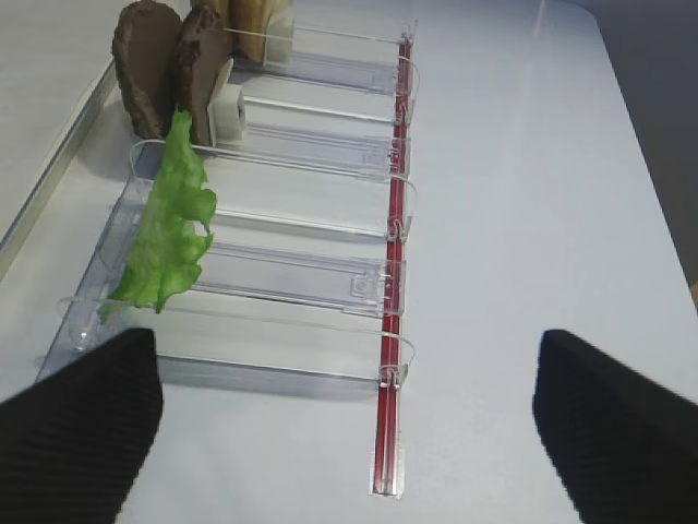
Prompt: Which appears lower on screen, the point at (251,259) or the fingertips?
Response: the fingertips

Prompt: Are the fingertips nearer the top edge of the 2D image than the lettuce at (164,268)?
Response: no

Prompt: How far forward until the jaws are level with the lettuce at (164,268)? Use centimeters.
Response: 13.3 centimeters

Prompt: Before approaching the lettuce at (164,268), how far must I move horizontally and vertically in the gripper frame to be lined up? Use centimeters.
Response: 8.8 centimeters to the left, then 2.9 centimeters down

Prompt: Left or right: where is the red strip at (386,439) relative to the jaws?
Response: right

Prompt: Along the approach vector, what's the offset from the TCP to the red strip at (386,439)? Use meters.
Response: 0.124 meters

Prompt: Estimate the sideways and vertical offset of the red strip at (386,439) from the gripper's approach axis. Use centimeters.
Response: 1.9 centimeters to the right, then 12.3 centimeters down

